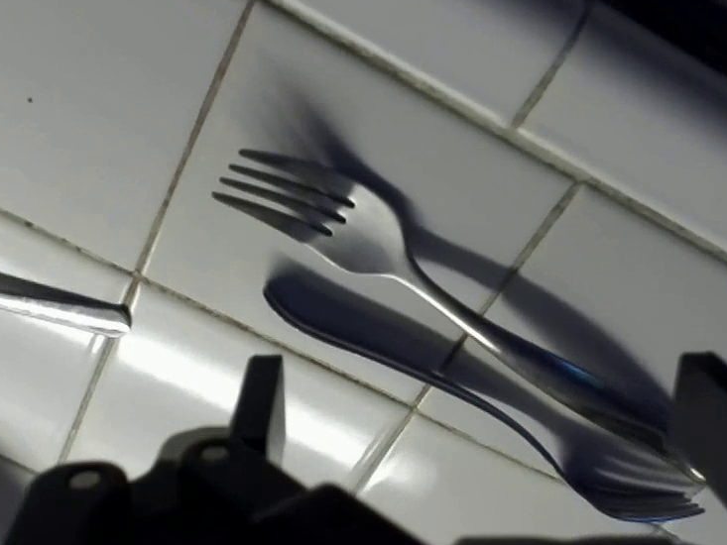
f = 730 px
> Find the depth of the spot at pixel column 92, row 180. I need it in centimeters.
Depth: 23.8 cm.
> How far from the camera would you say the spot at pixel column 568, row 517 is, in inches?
That's 11.2 in.
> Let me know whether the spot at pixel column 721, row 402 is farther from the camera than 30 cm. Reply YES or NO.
NO.
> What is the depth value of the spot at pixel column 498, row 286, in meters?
Roughly 0.242 m from the viewpoint.
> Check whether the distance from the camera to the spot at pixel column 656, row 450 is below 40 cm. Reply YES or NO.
YES.
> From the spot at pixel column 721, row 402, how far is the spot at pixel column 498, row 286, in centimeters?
Looks like 10.6 cm.
